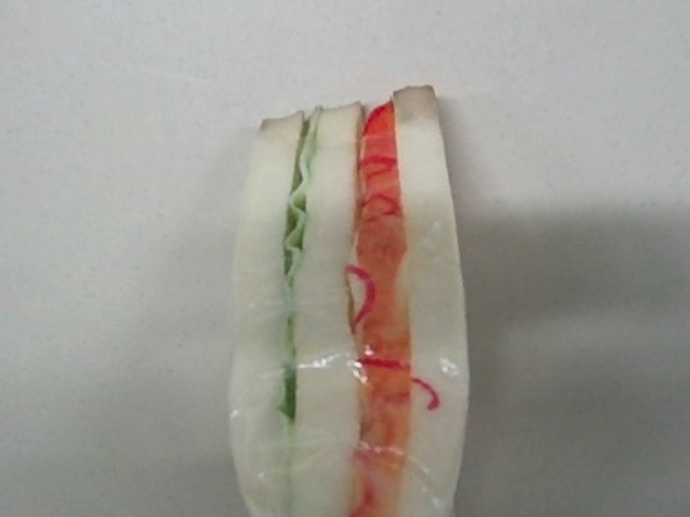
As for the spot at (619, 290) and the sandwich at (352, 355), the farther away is the spot at (619, 290).
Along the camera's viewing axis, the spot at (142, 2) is 7.8 in out.
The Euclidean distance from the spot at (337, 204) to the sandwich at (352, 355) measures 1.7 in.
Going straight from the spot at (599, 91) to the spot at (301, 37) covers 3.2 in.
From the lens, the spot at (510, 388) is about 8.3 in away.
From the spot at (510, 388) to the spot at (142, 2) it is 5.9 in.
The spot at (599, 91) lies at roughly 7.5 in from the camera.
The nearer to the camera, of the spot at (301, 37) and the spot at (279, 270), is the spot at (279, 270).
